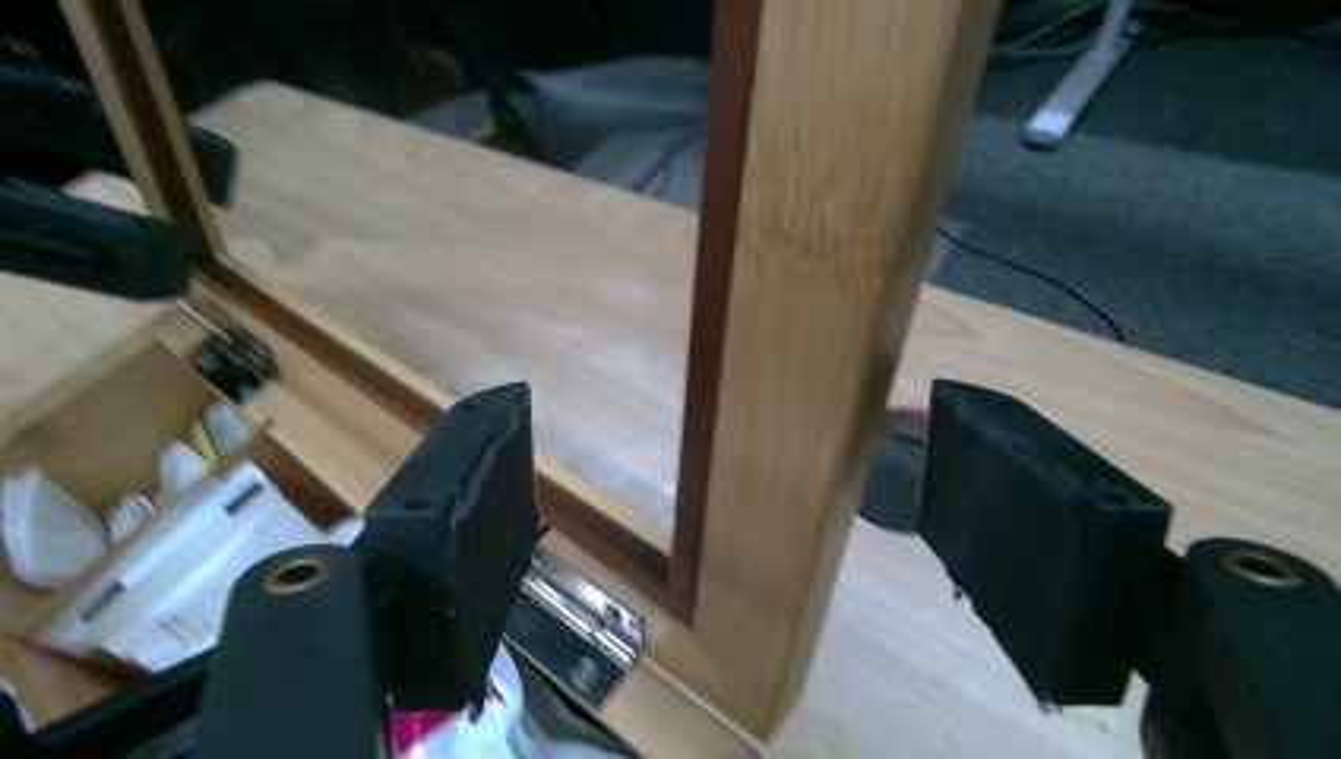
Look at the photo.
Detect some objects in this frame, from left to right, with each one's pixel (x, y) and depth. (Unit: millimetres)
white plastic piece: [49, 539]; 188 mm
white plastic piece: [131, 510]; 212 mm
white plastic piece: [181, 469]; 214 mm
white plastic piece: [226, 425]; 218 mm

